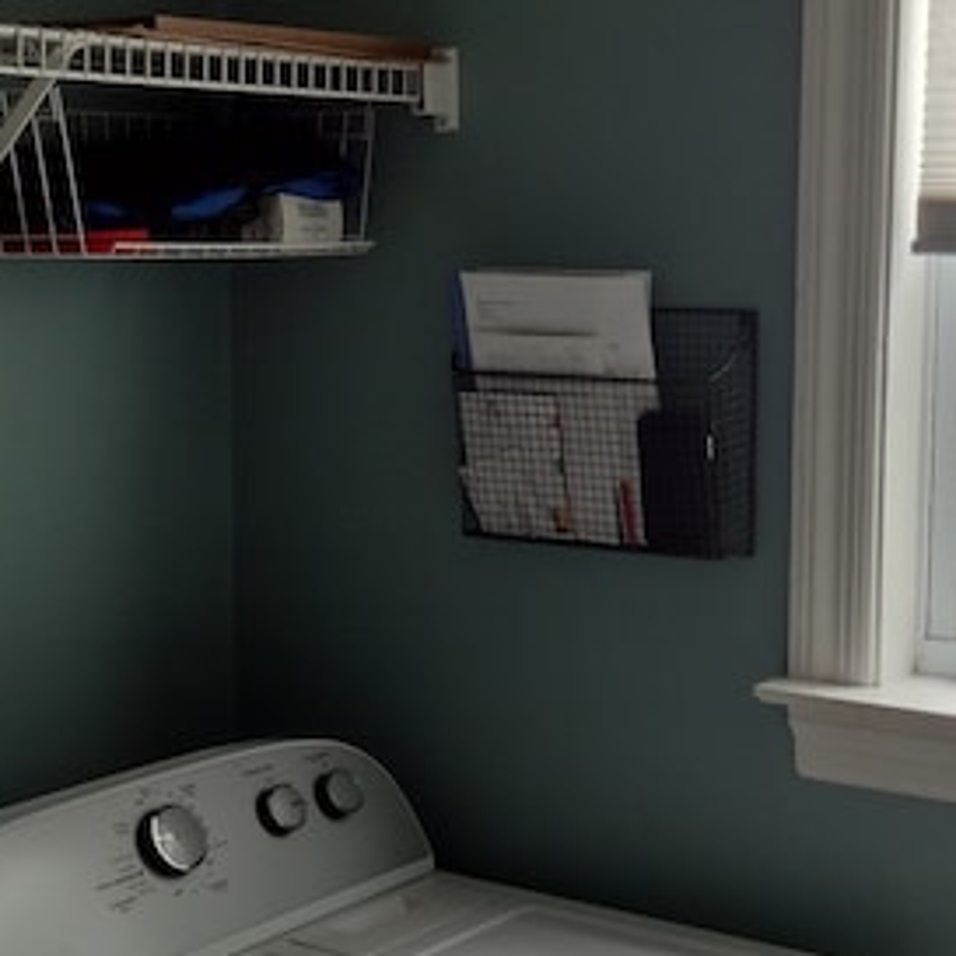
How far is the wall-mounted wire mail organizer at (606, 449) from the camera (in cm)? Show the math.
Edges: (455, 428), (757, 428)
Real size ≈ 29.9 cm
Size in the image = 757 - 455 = 302 px
Focal length ≈ 2250 px
Distance = focal length * real size / size in the image = 2250 * 29.9 / 302 = 222.8 cm
